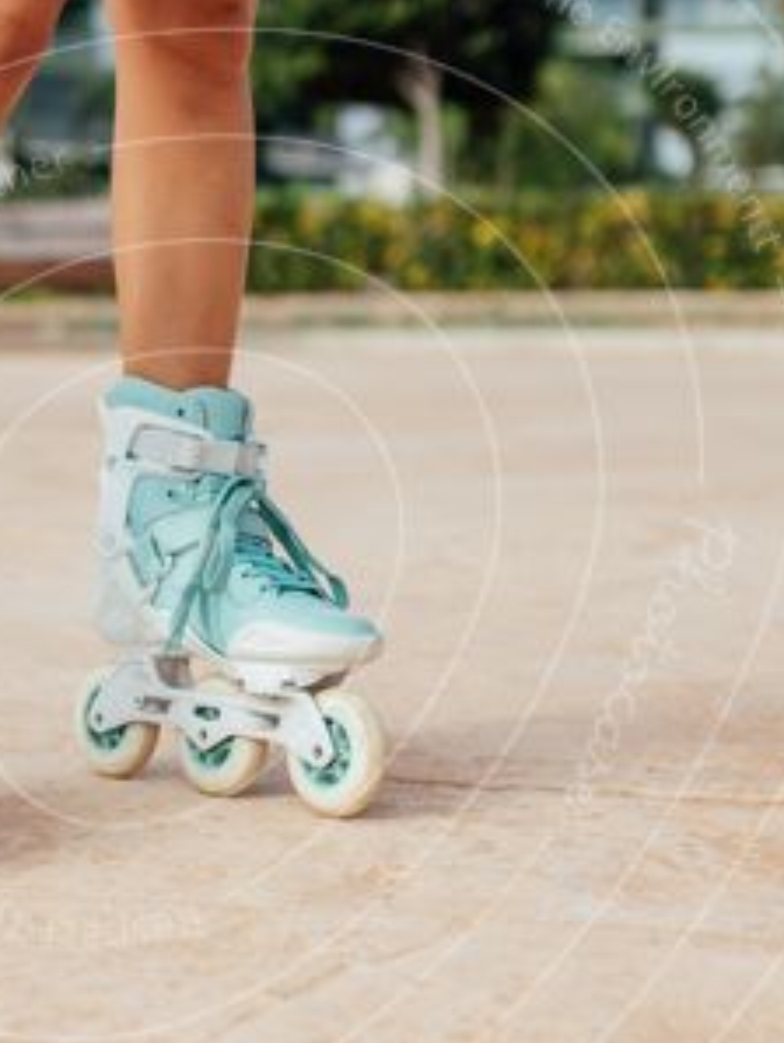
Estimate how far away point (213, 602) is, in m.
2.164
